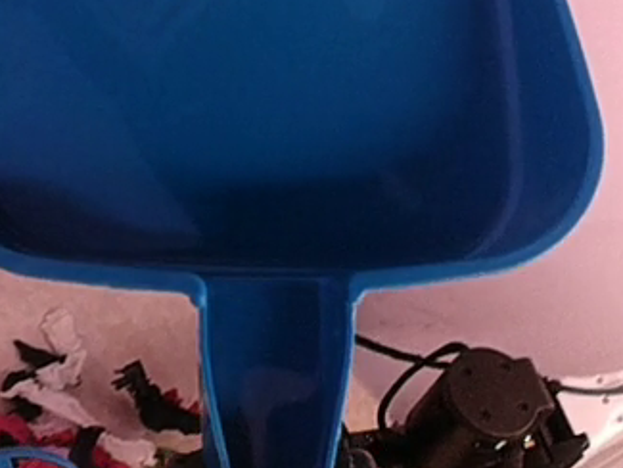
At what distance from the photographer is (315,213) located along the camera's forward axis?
119mm

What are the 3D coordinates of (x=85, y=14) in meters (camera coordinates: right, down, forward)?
(-0.042, -0.040, 0.115)

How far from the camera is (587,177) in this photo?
10.7cm

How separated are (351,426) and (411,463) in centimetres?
44.5

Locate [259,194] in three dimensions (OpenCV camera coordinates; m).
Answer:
(-0.009, -0.007, 0.117)

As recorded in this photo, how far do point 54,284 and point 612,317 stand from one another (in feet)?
2.188

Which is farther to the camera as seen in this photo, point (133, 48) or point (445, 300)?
point (445, 300)

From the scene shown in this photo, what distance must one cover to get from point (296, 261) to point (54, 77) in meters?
0.054

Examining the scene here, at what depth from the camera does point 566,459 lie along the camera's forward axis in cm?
42.8

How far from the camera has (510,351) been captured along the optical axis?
884 mm

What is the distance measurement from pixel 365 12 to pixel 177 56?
0.038m

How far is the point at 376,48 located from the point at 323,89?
14mm

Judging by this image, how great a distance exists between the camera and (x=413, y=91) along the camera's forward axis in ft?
0.414

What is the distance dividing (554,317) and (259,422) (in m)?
0.835

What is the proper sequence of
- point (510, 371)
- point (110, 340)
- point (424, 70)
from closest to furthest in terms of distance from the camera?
point (424, 70) → point (510, 371) → point (110, 340)

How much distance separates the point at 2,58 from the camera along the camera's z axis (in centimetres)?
11.1

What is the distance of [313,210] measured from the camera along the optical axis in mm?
119

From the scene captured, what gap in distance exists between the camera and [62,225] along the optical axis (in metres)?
0.108

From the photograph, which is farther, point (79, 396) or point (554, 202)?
point (79, 396)

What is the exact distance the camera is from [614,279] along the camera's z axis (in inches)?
31.78

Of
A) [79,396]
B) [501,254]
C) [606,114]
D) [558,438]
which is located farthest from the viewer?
[606,114]

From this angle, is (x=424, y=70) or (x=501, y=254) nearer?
(x=501, y=254)

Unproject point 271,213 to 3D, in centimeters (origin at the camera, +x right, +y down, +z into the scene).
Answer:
(-0.7, -0.3, 11.7)
